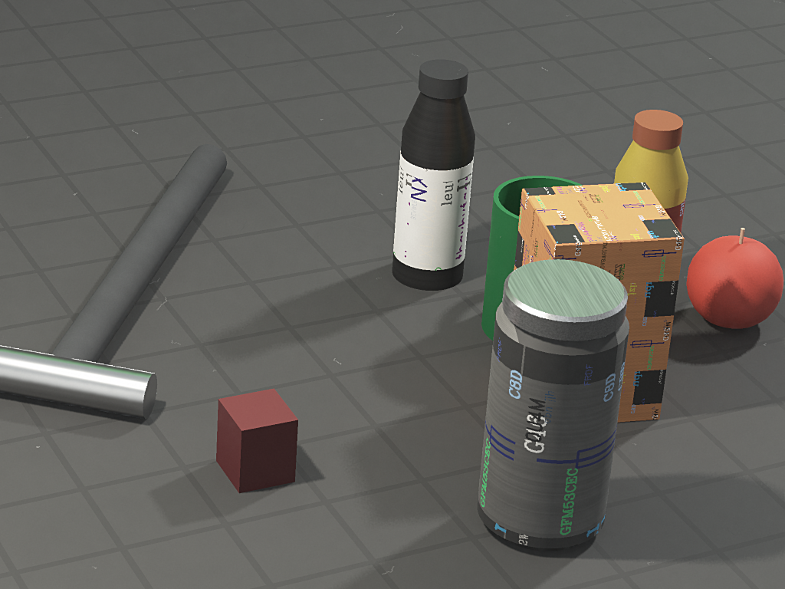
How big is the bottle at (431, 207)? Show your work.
True size ~ 14.9 cm
Edge pixels: (425, 290), (444, 60)
Size in the image = sqrt((444 - 425)**2 + (290 - 60)**2) = 231 px
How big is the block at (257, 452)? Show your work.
True size ~ 5.4 cm
Edge pixels: (257, 392), (257, 489)
Size in the image = 489 - 392 = 97 px
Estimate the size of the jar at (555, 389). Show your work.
True size ~ 15.7 cm
Edge pixels: (540, 550), (568, 260)
Size in the image = sqrt((568 - 540)**2 + (550 - 260)**2) = 291 px
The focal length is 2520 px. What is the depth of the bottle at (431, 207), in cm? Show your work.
Distance = focal length * true size / size in the image = 2520 * 14.9 / 231 = 162.5 cm
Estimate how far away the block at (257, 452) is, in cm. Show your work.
Distance = focal length * true size / size in the image = 2520 * 5.4 / 97 = 140.3 cm
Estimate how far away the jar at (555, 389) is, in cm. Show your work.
Distance = focal length * true size / size in the image = 2520 * 15.7 / 291 = 136.0 cm
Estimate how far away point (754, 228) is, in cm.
170.3
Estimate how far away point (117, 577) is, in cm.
131.4
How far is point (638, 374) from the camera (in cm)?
146.3
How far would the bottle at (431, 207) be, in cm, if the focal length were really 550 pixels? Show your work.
Distance = focal length * true size / size in the image = 550 * 14.9 / 231 = 35.5 cm
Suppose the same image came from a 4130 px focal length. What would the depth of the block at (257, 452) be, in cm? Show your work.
Distance = focal length * true size / size in the image = 4130 * 5.4 / 97 = 229.9 cm
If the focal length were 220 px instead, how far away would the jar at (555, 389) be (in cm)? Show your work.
Distance = focal length * true size / size in the image = 220 * 15.7 / 291 = 11.9 cm
